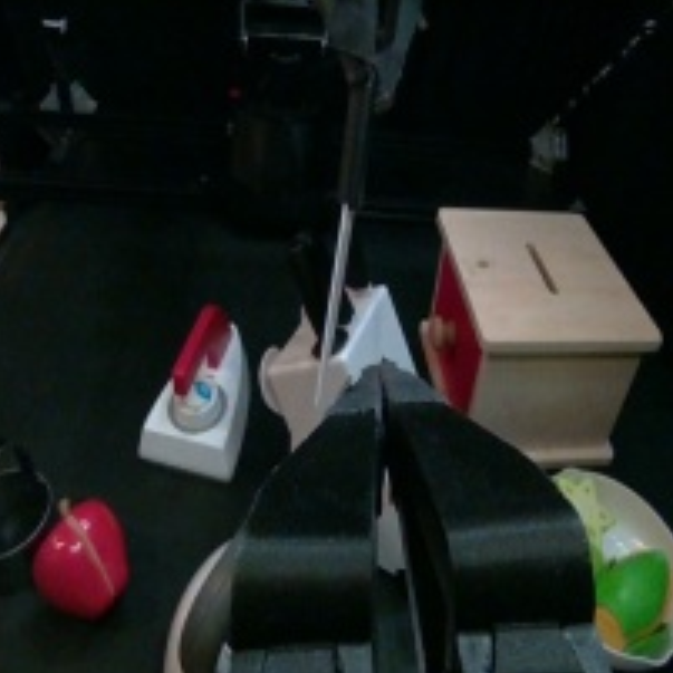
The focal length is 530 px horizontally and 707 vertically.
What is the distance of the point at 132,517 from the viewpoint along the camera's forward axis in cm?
41.2

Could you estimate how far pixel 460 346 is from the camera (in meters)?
0.46

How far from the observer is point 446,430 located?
103mm

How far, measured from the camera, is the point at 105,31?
2.599 ft

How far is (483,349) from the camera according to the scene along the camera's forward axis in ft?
1.32

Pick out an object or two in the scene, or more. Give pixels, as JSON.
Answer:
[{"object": "knife", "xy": [346, 239]}]

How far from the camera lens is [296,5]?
702 mm

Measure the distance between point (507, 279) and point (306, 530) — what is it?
1.336ft

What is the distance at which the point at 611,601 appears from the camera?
1.153ft

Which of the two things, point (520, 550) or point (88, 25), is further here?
point (88, 25)

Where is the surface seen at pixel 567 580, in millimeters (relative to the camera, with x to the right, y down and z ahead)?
(32, 25, 71)

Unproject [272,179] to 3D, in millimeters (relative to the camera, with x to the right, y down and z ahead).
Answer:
(-83, -155, 691)

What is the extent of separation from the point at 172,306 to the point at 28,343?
0.462 ft

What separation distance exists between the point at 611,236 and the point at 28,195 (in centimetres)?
78.6

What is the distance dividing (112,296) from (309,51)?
351 millimetres

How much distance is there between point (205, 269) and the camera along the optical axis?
645 millimetres

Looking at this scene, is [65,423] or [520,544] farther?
[65,423]

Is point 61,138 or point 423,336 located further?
point 61,138
